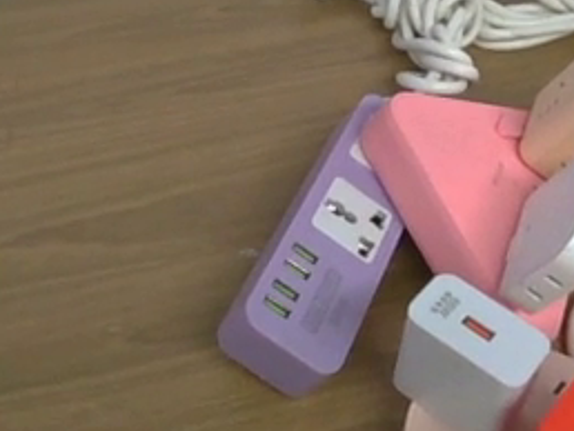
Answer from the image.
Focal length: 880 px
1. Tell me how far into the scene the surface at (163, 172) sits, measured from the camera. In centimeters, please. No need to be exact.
47 cm
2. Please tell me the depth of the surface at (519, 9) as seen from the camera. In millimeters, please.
555 mm
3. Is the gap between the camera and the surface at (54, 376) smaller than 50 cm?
yes
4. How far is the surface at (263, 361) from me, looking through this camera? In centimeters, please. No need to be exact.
38 cm
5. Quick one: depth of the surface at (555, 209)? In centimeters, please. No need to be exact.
37 cm
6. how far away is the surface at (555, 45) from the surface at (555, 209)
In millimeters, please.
231 mm
